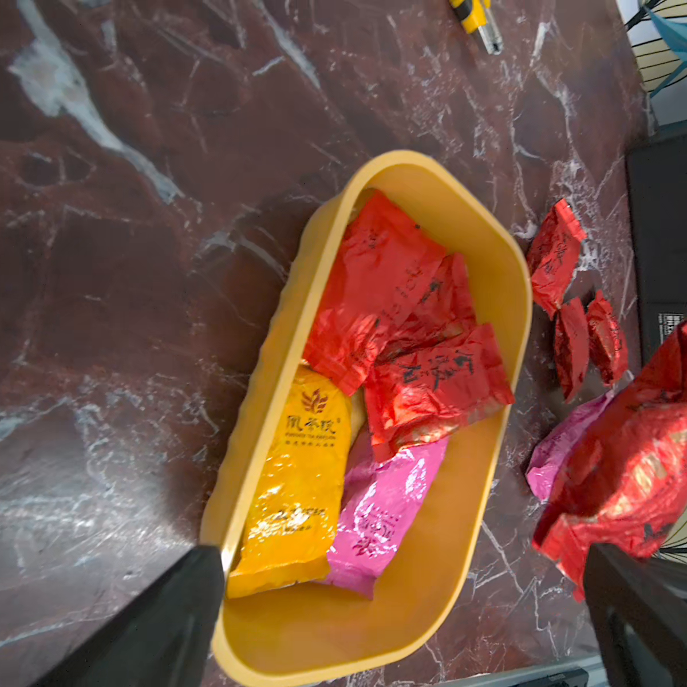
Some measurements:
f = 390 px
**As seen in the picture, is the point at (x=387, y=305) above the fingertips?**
Yep.

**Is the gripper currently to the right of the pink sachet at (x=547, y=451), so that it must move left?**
nope

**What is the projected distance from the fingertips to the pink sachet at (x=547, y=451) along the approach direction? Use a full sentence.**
To be level with the pink sachet at (x=547, y=451), the gripper must still advance 0.252 m.

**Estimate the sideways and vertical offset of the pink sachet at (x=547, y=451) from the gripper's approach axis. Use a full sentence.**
In the tool frame, pointing the fingers straight at the pink sachet at (x=547, y=451) calls for a shift of 0.154 m to the right and 0.193 m down.

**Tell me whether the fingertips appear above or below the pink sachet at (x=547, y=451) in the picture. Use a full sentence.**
In the picture, the fingertips are below the pink sachet at (x=547, y=451).

